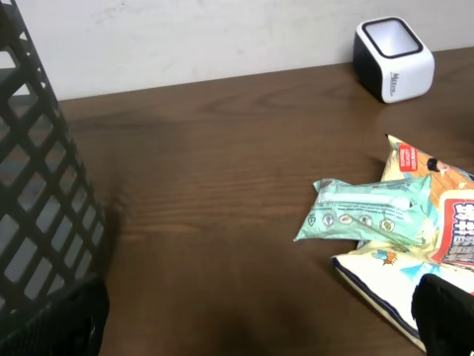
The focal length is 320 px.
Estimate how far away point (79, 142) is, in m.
0.489
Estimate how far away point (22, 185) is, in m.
0.192
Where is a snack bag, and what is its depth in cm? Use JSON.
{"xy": [465, 251], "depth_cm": 25.8}
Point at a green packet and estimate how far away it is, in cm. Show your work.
Pixel: (372, 212)
Edge pixels: (311, 210), (428, 210)
Apparent size = 428 − 311 = 117 px
Actual size ≈ 10.2 cm
Distance = focal length × actual size ÷ apparent size = 320 × 10.2 ÷ 117 = 27.9 cm
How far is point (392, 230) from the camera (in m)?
0.272
